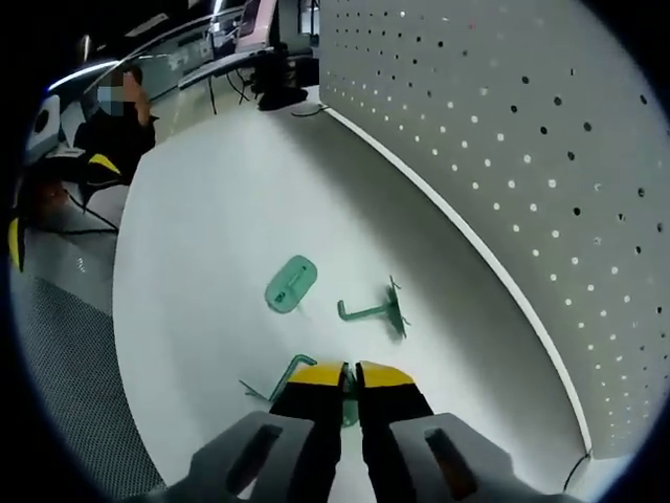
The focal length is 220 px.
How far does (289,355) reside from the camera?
135 mm

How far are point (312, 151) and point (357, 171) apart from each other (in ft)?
0.229

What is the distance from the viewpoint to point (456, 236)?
0.194 metres

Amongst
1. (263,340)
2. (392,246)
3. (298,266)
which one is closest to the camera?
(263,340)

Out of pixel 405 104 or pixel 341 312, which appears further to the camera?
pixel 405 104

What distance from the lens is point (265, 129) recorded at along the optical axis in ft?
0.956

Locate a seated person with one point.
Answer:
[115,126]

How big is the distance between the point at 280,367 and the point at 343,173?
0.650ft

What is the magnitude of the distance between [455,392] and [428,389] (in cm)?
2.2

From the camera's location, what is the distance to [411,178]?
231 millimetres

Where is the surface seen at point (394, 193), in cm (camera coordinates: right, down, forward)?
(4.7, -6.6, 21.8)

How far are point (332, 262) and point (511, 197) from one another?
152 millimetres

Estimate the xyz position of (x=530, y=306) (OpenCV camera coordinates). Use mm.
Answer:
(172, 46, 153)

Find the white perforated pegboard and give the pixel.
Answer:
(523, 136)

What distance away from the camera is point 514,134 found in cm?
10.3

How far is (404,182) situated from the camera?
0.228 m

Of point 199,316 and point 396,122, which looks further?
point 396,122

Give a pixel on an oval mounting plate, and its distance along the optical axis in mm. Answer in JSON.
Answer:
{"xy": [289, 283], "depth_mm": 155}

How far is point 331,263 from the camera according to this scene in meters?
0.173

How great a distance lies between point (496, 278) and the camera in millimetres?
172
